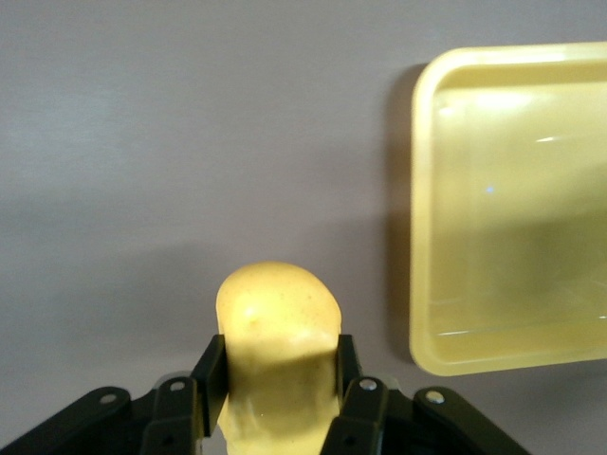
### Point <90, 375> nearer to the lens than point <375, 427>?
no

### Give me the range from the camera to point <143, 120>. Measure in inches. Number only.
10.9

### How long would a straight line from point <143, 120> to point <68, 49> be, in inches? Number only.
2.7

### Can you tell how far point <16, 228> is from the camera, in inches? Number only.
11.4

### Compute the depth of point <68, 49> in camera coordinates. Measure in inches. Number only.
10.3

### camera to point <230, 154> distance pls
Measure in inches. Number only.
11.3

